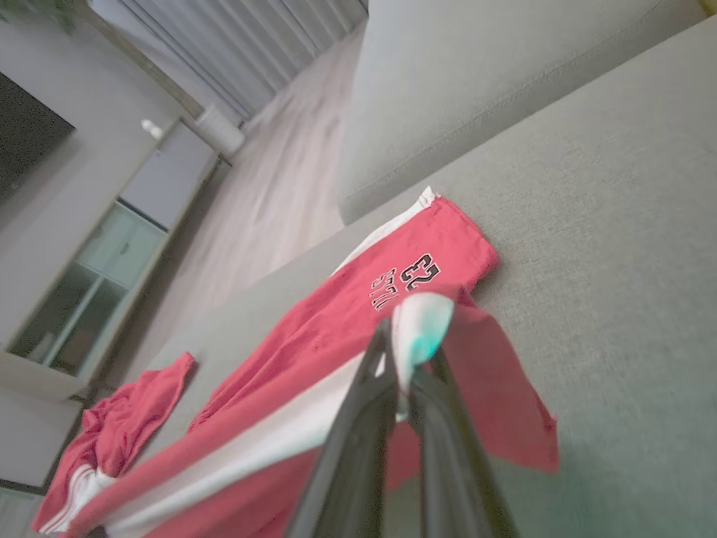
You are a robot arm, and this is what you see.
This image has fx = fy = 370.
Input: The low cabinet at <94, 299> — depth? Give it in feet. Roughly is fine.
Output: Approx. 7 feet.
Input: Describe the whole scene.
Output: A gripper is pinching a piece of red and white clothing that lies on a grey upholstered surface, like a sofa. The view is tilted, and behind it are a pale wood-look floor, a low cabinet with glass-like doors and light grey curtains.
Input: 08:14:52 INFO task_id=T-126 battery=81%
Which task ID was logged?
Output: Task T-126.
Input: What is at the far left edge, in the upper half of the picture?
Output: It is a dark, flat panel on the wall that looks like a TV screen.
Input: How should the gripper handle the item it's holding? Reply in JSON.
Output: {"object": "red and white garment", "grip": "gentle but firm pinch", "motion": "lift slowly so the fabric doesn't slip or snag", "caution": "avoid pulling hard on the cloth"}
